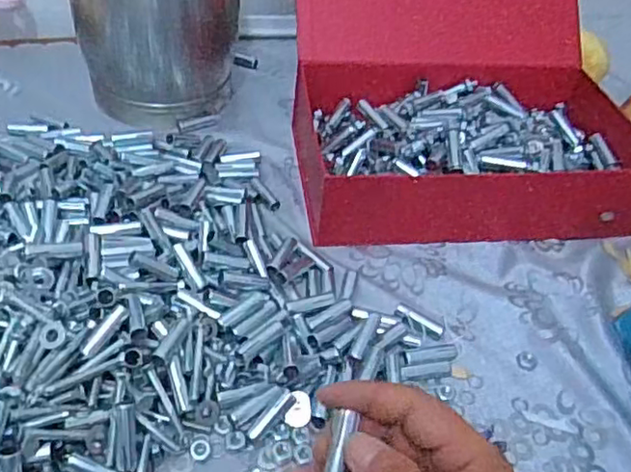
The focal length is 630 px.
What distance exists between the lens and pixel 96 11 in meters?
0.575

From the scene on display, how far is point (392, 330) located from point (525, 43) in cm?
36.0

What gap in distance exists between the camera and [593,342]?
499 millimetres

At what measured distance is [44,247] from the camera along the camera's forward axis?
1.458 feet

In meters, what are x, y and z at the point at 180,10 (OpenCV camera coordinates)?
(-0.128, -0.214, 0.594)

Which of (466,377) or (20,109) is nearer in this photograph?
(466,377)

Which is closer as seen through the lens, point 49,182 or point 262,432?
point 262,432

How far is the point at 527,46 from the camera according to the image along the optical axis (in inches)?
25.54

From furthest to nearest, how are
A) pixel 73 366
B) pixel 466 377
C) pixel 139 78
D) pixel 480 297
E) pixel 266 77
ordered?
pixel 266 77 → pixel 139 78 → pixel 480 297 → pixel 466 377 → pixel 73 366

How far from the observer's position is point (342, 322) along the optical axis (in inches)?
18.41

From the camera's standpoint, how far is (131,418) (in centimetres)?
37.8

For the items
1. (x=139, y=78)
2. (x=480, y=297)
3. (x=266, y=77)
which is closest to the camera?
(x=480, y=297)

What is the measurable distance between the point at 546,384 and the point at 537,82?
1.068 feet

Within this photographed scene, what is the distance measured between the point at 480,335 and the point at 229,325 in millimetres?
195

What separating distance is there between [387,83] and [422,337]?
288mm

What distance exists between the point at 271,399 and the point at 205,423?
0.045 metres

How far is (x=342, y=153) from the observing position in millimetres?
599

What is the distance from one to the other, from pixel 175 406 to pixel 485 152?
34.8 centimetres

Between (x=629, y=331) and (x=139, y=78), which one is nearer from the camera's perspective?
(x=629, y=331)

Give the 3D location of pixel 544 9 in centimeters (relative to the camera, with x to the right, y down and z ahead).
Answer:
(23.3, -23.2, 65.3)

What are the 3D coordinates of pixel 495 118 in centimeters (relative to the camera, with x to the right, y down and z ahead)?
(16.8, -11.0, 59.8)

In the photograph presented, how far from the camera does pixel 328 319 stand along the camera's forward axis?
0.471m

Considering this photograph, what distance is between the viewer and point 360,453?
11.60 inches
